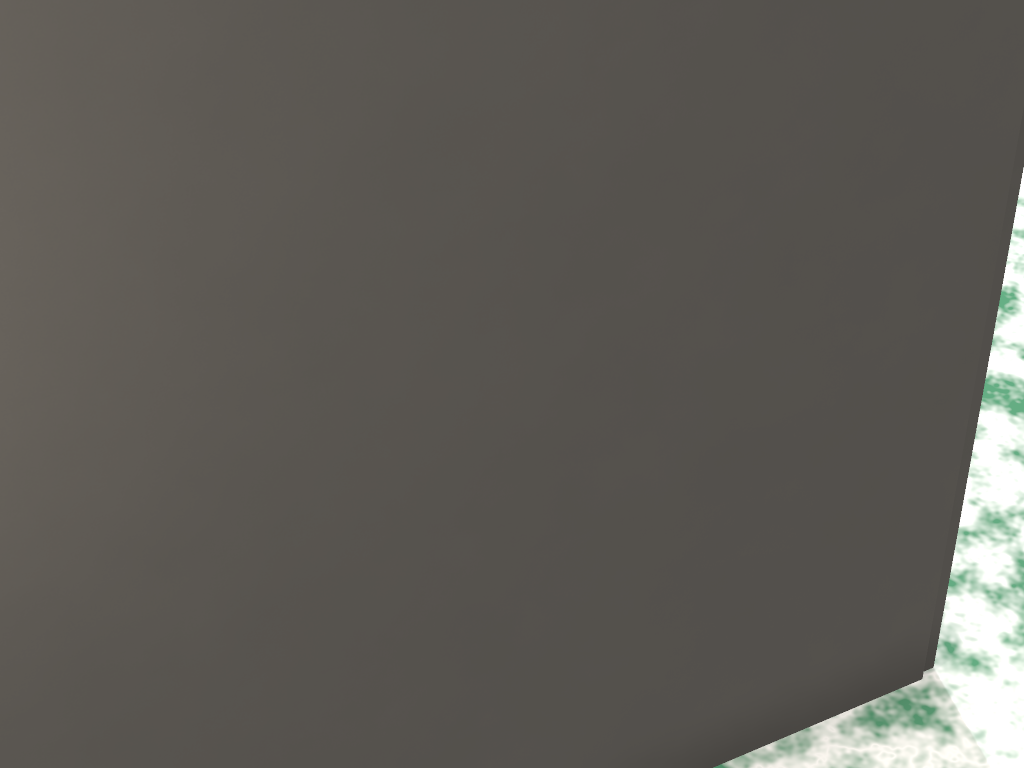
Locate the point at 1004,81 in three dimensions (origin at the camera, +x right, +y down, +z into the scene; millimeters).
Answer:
(182, -112, 990)

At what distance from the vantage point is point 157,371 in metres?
0.86

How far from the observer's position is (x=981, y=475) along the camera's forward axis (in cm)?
130.7

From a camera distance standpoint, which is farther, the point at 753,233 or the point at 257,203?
the point at 753,233

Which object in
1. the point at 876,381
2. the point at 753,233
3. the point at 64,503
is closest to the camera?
the point at 64,503

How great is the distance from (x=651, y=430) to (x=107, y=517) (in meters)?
0.22

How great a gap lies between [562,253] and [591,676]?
220 millimetres

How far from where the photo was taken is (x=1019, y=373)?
4.493ft

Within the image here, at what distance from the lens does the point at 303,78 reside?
82.1 centimetres

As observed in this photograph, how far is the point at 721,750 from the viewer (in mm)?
1149

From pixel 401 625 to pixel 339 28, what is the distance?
266mm

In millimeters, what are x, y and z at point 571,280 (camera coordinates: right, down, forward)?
(21, -36, 933)

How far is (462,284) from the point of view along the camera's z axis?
90.7 centimetres

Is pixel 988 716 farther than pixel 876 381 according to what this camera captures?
Yes

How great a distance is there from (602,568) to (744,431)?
0.08 m

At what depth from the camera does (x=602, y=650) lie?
1.06m

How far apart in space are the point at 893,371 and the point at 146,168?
0.36m

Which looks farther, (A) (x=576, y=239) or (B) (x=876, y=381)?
(B) (x=876, y=381)

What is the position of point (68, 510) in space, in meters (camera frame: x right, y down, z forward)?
(-0.145, 0.041, 0.874)

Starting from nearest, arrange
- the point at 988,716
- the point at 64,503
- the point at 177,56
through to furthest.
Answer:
the point at 177,56 → the point at 64,503 → the point at 988,716

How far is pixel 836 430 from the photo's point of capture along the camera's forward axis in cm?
106.0

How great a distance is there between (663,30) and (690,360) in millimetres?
151

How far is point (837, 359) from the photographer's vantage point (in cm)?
103.5
